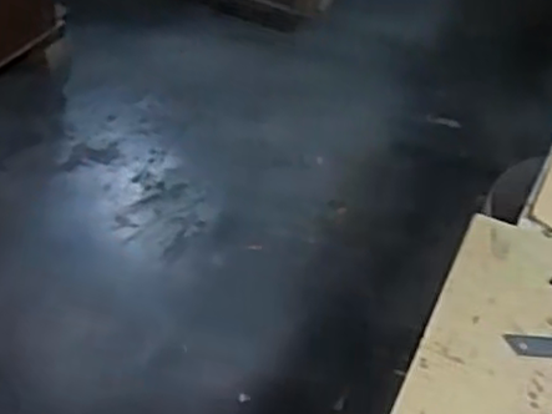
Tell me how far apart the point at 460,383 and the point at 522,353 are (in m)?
0.05

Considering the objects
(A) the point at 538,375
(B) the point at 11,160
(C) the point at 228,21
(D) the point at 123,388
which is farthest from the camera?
(C) the point at 228,21

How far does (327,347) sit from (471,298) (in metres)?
1.19

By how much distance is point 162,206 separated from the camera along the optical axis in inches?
75.86

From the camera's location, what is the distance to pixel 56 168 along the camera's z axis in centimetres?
202.1

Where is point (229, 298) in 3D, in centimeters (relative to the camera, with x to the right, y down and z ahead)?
(-10.1, 20.2, 184.9)

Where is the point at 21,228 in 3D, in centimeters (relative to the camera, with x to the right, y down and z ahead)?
(-57.2, 4.9, 190.5)

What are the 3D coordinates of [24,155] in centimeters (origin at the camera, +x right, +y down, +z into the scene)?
(-60.9, -12.5, 204.8)

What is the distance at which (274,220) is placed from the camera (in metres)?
1.88

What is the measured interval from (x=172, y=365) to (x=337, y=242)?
466mm

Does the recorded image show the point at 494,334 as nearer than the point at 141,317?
Yes

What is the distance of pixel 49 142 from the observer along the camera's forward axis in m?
2.06

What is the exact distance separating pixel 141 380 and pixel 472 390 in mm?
1140

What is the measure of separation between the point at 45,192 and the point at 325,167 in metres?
0.66

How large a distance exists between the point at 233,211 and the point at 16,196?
1.680 feet

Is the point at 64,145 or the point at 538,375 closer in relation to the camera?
the point at 538,375

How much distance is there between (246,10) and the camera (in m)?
2.46

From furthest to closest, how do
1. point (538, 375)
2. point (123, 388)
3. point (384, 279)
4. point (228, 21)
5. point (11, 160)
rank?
1. point (228, 21)
2. point (11, 160)
3. point (384, 279)
4. point (123, 388)
5. point (538, 375)

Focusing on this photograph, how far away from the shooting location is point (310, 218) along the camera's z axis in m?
1.87

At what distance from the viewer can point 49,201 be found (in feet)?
6.44

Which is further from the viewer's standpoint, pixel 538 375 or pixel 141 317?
pixel 141 317

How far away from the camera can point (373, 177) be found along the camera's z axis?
1.85 m
